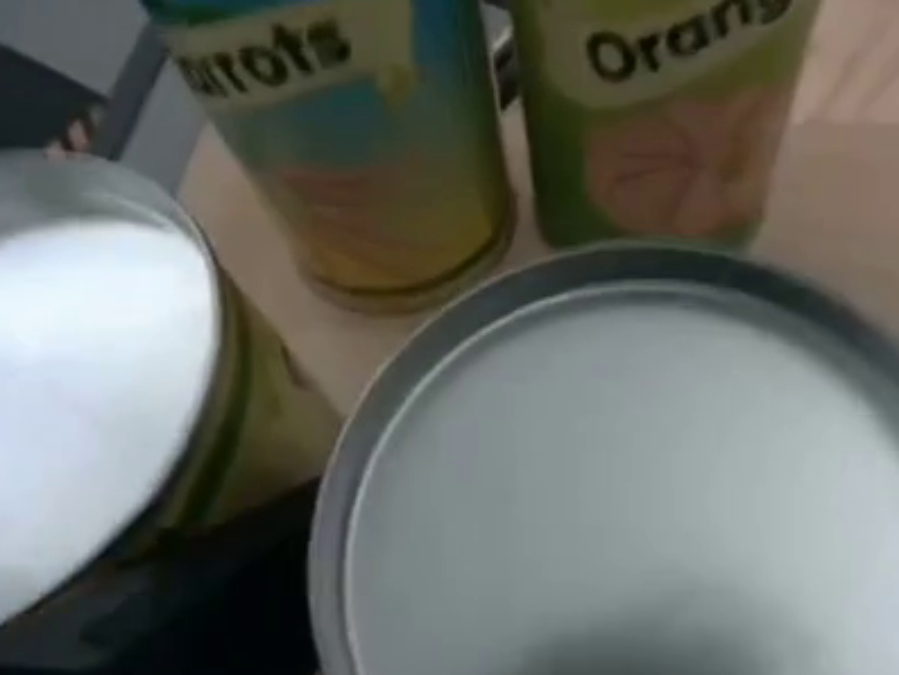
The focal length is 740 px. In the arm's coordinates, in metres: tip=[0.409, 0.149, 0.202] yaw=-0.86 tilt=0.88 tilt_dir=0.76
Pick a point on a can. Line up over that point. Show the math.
Can: pixel (664, 524)
Where the gripper would land: (622, 522)
Offset right in the picture: about 0.004 m
Offset up in the picture: about -0.011 m
Picture right, in the arm's axes = (cos(yaw), sin(yaw)) = (cos(-0.86), sin(-0.86)) = (0.652, -0.758)
Picture up, in the arm's axes = (-sin(yaw), cos(yaw)) = (0.758, 0.652)
Move = offset right * picture right + offset up * picture up = 0.004 * (0.652, -0.758) + (-0.011) * (0.758, 0.652) = (-0.006, -0.010) m
Target = tip + move = (0.409, 0.149) + (-0.006, -0.010) = (0.403, 0.139) m
Length of the move = sqrt((-0.006)^2 + (-0.010)^2) = 0.012 m
Already lined up (within 0.02 m)? 0.012 < 0.02, so yes
